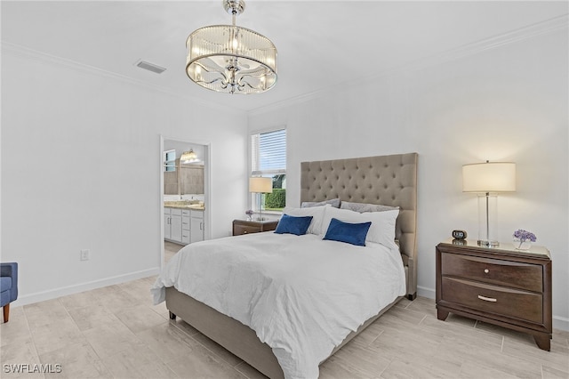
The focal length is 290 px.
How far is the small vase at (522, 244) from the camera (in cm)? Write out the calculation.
Endpoints: (513, 242), (532, 244)
Real size ~ 16.5 cm
Size in the image = sqrt((532 - 513)**2 + (244 - 242)**2) = 19 px
Distance from the camera = focal length * real size / size in the image = 290 * 16.5 / 19 = 251.8 cm
